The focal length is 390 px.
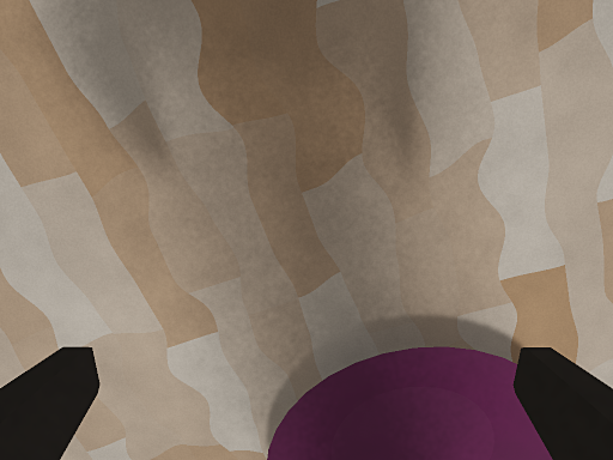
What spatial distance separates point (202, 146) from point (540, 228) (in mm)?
157

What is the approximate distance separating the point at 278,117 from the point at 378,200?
57mm

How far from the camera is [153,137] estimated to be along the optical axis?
0.165 m

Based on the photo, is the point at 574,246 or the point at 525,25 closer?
the point at 525,25

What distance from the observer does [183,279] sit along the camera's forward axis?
19.0 cm

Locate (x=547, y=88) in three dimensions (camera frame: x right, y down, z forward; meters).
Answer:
(0.098, -0.058, 0.159)

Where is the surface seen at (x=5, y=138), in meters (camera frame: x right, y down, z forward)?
(-0.127, -0.039, 0.165)

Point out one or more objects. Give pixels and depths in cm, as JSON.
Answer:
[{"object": "plate", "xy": [412, 411], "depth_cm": 21.5}]

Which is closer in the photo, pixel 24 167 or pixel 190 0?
pixel 190 0

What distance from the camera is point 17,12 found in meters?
0.148

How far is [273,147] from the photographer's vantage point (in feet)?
0.549

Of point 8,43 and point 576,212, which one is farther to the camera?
point 576,212

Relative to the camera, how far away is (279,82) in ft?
0.518

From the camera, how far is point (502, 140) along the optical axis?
16.7 centimetres

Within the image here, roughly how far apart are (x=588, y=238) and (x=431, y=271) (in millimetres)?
74

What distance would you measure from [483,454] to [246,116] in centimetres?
22.8

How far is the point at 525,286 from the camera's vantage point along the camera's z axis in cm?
19.2

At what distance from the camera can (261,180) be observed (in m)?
0.172
